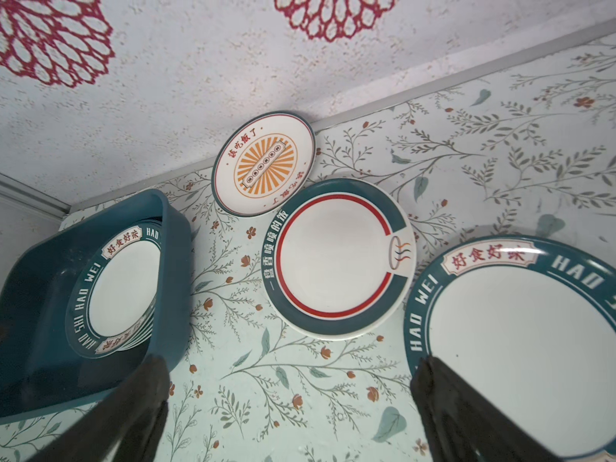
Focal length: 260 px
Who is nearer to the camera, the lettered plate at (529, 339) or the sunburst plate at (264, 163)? I'd say the lettered plate.
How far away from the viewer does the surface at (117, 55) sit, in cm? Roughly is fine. It's 33 cm away.
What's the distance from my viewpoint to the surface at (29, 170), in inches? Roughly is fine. It's about 20 in away.
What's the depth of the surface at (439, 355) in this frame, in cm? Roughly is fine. It's about 24 cm away.
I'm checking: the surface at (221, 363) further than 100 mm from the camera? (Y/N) Y
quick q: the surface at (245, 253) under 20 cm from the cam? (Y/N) N
